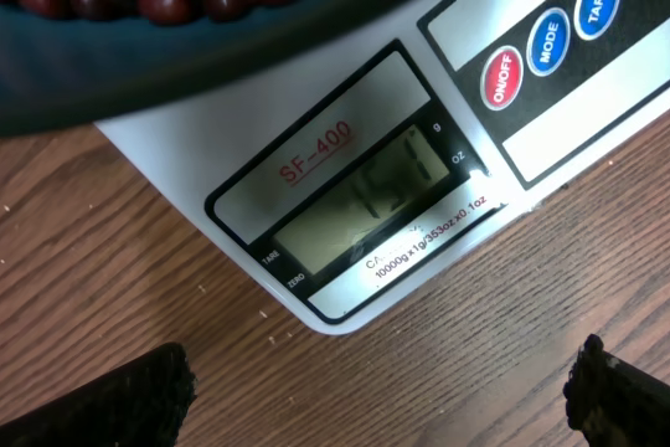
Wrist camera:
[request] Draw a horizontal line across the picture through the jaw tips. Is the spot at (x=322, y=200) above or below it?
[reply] Above.
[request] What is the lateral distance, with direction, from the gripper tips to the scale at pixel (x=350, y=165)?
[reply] Left 10 millimetres.
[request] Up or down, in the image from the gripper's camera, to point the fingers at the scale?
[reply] Up.
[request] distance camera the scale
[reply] About 110 millimetres.
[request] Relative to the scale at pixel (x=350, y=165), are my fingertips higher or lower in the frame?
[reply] Lower.
